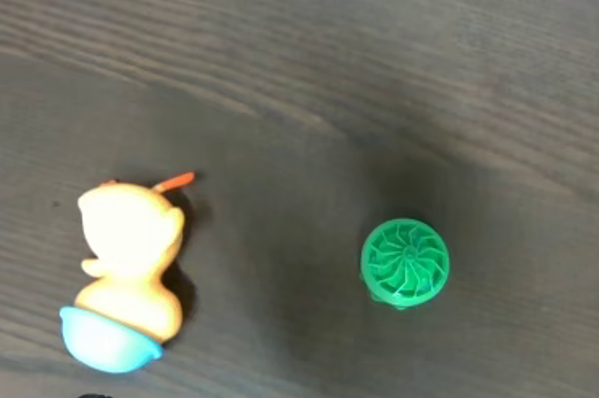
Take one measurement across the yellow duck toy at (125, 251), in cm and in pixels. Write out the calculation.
Physical span ≈ 10.0 cm
Edge pixels: (116, 373), (131, 185)
Span in pixels = sqrt((131 - 116)^2 + (373 - 185)^2) = 189 px
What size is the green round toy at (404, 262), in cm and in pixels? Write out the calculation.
Physical span ≈ 5.2 cm
Edge pixels: (404, 219), (404, 308)
Span in pixels = 308 - 219 = 89 px
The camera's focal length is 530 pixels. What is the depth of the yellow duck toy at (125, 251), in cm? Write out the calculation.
Distance from the camera = focal length * physical span / span in pixels = 530 * 10.0 / 189 = 28.0 cm
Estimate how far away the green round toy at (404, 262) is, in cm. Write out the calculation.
Distance from the camera = focal length * physical span / span in pixels = 530 * 5.2 / 89 = 31.0 cm
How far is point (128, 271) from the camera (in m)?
0.28
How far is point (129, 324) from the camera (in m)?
0.26
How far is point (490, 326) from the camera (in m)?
0.32
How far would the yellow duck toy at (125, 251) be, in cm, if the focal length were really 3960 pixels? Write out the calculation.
Distance from the camera = focal length * physical span / span in pixels = 3960 * 10.0 / 189 = 209.5 cm
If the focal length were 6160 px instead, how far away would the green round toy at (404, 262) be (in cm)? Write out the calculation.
Distance from the camera = focal length * physical span / span in pixels = 6160 * 5.2 / 89 = 359.9 cm
